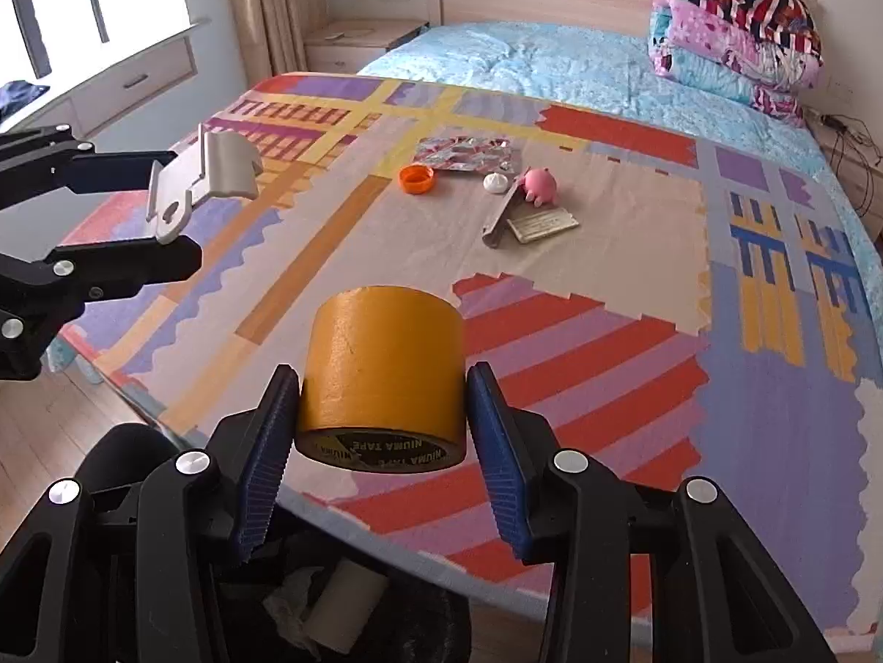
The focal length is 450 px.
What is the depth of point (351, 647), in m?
0.321
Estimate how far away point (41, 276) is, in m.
0.106
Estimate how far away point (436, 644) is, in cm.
24.6
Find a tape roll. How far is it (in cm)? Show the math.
Pixel: (382, 371)
Edges: (303, 376), (464, 382)
Apparent span = √((464 - 303)² + (382 - 376)²) = 161 px
True span ≈ 4.1 cm
Depth = focal length · true span / apparent span = 450 · 4.1 / 161 = 11.5 cm
